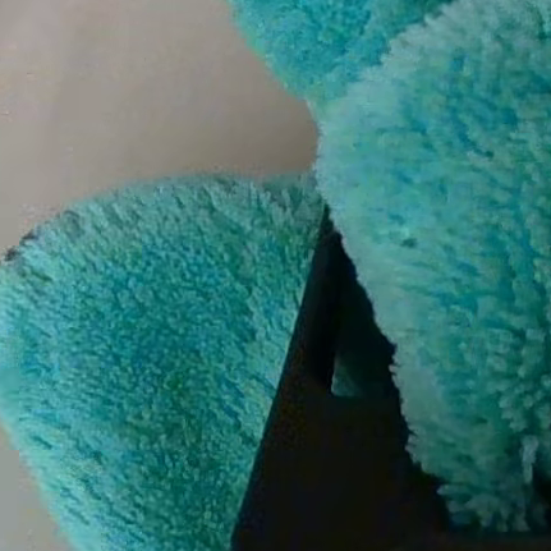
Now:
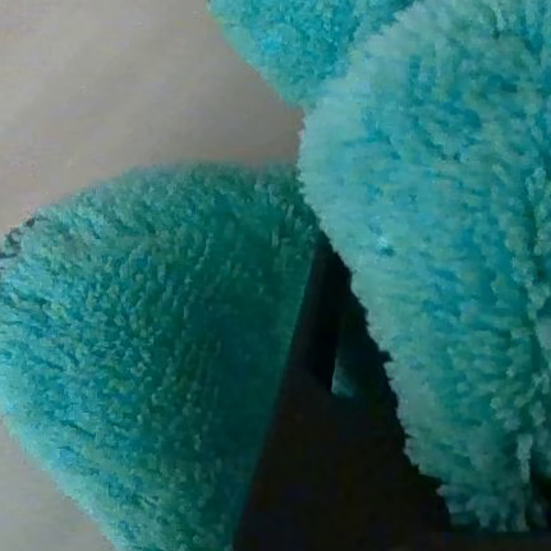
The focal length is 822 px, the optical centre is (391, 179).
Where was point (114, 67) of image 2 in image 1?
out of view
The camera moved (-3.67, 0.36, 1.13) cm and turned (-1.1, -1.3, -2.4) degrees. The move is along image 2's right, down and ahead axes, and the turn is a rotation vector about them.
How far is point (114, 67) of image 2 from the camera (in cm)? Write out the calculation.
In image 1: out of view, so can't triangulate
Depth by eye ≈ 14.1 cm
